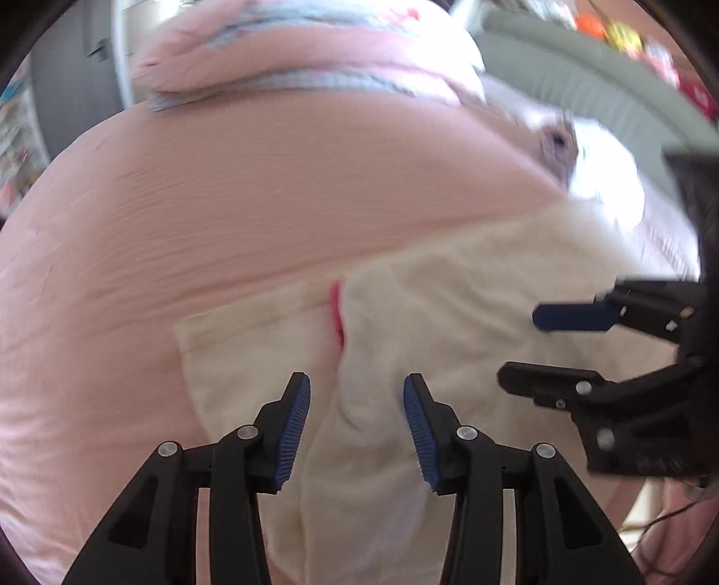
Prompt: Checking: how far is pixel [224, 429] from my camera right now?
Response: 4.6in

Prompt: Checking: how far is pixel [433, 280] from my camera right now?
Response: 6.6in

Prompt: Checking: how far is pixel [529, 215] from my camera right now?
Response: 9.3in

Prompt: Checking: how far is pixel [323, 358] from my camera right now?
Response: 5.5in

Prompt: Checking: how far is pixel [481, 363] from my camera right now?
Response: 5.6in

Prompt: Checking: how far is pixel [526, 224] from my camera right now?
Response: 8.6in

